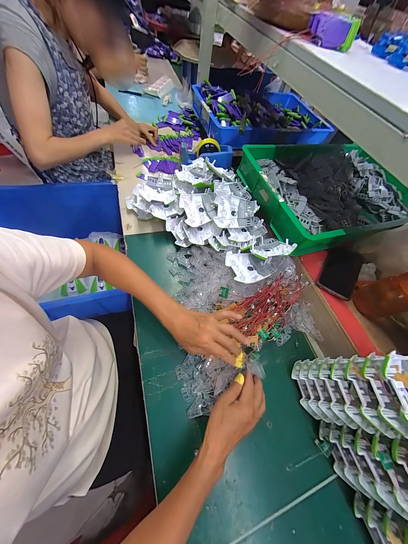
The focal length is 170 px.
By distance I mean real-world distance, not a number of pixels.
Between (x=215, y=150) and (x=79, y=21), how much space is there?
48.7 centimetres

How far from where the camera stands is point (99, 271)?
357mm

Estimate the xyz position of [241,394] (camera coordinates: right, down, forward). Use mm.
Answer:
(68, 221, 316)

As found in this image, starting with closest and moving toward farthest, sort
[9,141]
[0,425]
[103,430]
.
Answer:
[0,425], [103,430], [9,141]

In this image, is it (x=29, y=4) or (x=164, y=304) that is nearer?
(x=164, y=304)

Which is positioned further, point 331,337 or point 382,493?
point 331,337

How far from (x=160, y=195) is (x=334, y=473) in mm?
736

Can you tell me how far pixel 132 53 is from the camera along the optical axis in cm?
101.3

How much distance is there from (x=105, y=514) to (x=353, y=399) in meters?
1.145

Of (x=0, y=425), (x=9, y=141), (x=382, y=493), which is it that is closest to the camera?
(x=0, y=425)

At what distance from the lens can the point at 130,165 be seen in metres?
0.670

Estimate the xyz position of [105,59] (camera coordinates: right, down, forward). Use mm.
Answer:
(-574, -1239, 1017)

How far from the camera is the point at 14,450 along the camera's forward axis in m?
0.203

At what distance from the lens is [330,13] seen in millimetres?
391

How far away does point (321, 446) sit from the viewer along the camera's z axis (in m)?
0.330

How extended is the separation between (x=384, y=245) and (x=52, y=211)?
3.487 ft

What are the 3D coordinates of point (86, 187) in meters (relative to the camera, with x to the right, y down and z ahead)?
(-0.455, -0.330, 0.679)

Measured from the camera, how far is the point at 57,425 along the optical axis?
270 millimetres

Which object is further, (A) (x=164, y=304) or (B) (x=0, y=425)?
(A) (x=164, y=304)

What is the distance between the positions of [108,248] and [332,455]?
23.90 inches

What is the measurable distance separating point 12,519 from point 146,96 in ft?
4.838

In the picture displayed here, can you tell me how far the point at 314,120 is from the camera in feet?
2.664

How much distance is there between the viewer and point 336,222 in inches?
18.56
